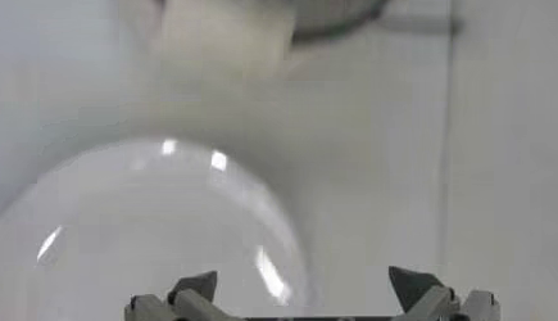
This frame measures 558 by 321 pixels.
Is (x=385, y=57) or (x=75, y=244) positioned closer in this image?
(x=75, y=244)

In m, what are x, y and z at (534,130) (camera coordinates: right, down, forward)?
(0.259, -0.030, 0.423)

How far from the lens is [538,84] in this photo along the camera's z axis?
16.76 inches

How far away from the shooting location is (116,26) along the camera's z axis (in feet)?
1.465

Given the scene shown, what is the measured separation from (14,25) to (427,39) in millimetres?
474

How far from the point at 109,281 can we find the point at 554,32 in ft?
1.652

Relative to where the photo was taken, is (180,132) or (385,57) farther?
(385,57)

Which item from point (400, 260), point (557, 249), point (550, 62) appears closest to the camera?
point (557, 249)

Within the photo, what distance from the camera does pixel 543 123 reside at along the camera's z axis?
414 mm

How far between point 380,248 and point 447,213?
0.346 feet

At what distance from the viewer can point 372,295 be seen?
1.627 feet

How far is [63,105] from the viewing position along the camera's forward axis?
16.65 inches

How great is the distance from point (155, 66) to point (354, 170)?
9.96 inches

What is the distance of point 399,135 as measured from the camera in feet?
1.739

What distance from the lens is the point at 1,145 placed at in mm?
403

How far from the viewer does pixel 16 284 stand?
0.382 m

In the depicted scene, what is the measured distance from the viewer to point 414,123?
538 millimetres

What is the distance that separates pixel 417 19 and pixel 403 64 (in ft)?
0.219

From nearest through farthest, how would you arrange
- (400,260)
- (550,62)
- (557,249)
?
1. (557,249)
2. (550,62)
3. (400,260)

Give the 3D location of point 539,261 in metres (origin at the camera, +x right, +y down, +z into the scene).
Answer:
(0.252, 0.097, 0.398)

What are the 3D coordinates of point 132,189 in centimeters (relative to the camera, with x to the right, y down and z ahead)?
(-14.4, 2.9, 41.9)

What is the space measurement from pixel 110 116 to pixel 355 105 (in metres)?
0.278
